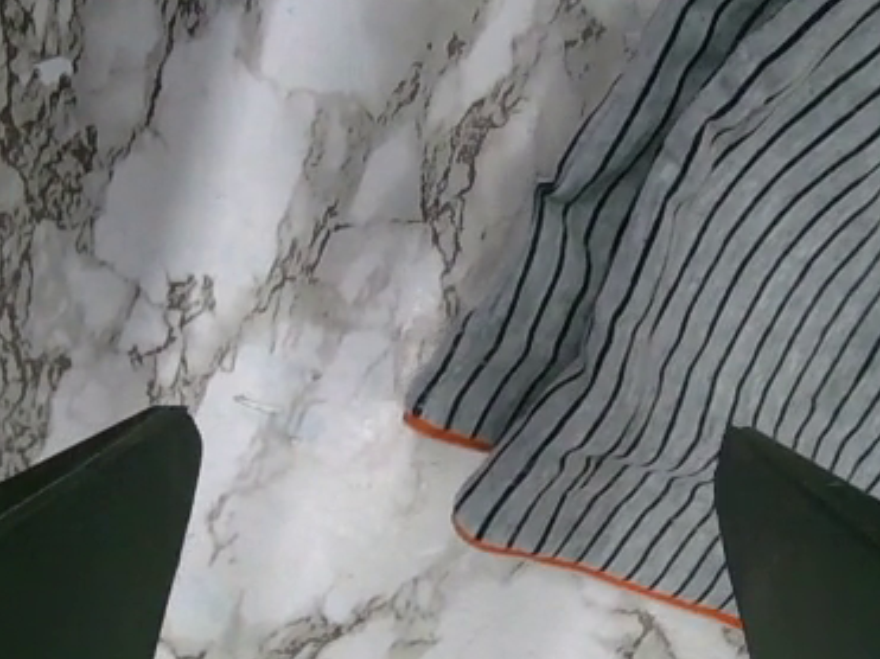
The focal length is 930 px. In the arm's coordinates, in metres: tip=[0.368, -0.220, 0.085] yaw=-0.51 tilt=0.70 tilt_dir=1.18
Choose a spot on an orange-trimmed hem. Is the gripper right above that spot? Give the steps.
Orange-trimmed hem: pixel (508, 551)
Spot straight below the gripper: (478, 364)
Error right in the image: about 0.008 m
Error up in the image: about -0.046 m
Image right, in the arm's axes = (cos(yaw), sin(yaw)) = (cos(-0.51), sin(-0.51)) = (0.873, -0.488)
Image up, in the arm's axes = (-sin(yaw), cos(yaw)) = (0.488, 0.873)
Move = error right * image right + error up * image up = 0.008 * (0.873, -0.488) + (-0.046) * (0.488, 0.873) = (-0.015, -0.044) m
Goal = tip + move = (0.368, -0.220) + (-0.015, -0.044) = (0.353, -0.264) m
Length of the move = sqrt((-0.015)^2 + (-0.044)^2) = 0.046 m
Lined up (within 0.02 m)? 0.046 >= 0.02, so no
